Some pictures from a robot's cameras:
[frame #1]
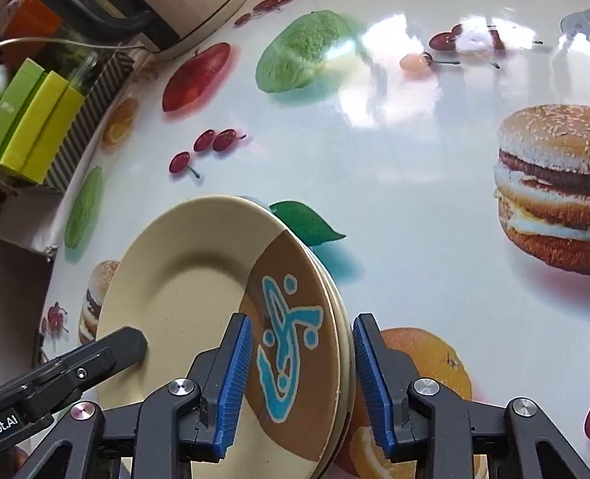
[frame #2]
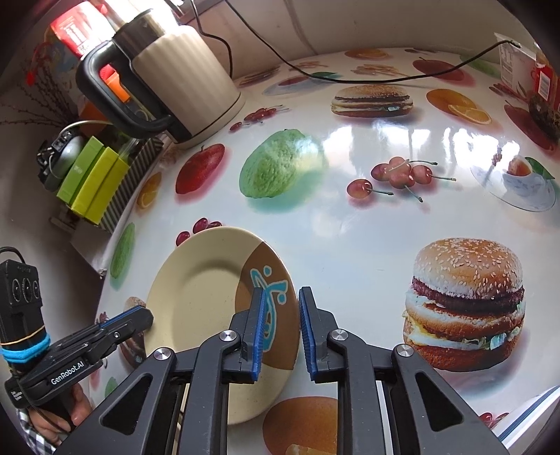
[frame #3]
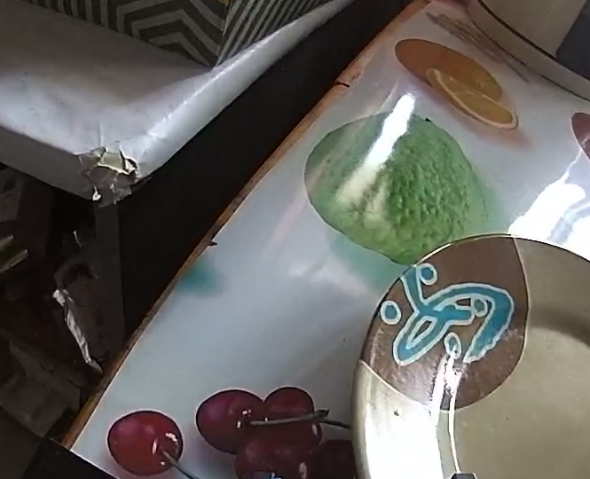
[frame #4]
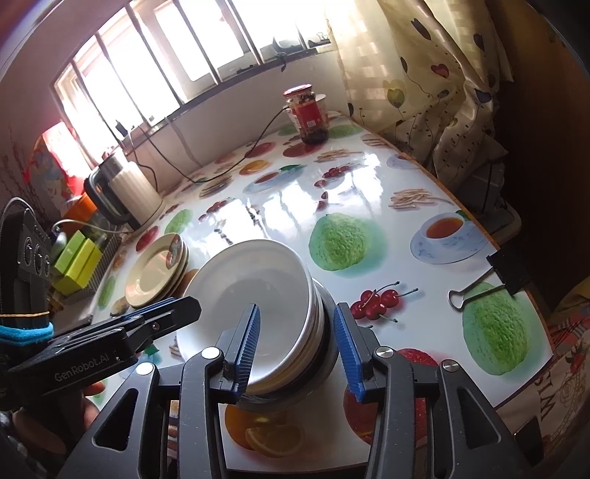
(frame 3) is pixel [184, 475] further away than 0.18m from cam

No

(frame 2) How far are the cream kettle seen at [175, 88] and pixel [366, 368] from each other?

Approximately 0.330m.

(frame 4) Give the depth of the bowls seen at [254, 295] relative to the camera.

Somewhere near 0.173m.

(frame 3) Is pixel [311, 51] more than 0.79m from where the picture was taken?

No

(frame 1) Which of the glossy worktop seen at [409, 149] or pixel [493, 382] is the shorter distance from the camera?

Looks like pixel [493, 382].

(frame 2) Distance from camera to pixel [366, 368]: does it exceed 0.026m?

Yes

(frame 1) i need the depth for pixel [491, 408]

Roughly 0.069m from the viewpoint.

